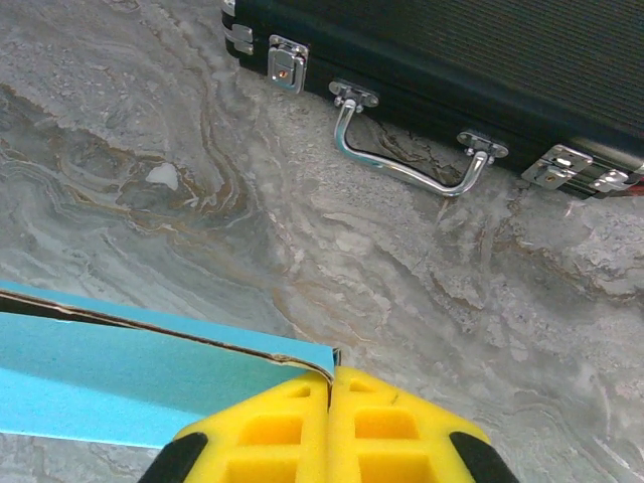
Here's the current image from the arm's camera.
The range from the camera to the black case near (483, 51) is 24.8 centimetres.
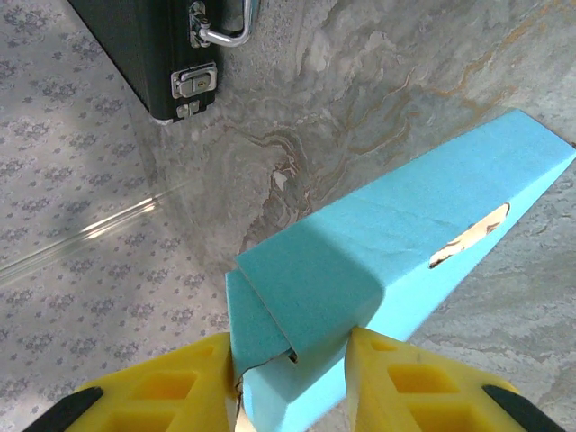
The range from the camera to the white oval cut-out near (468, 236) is 11.1 centimetres.
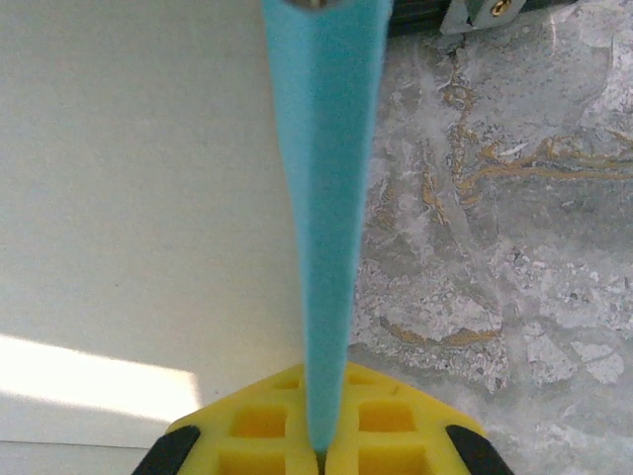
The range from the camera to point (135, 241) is 12.9 centimetres.
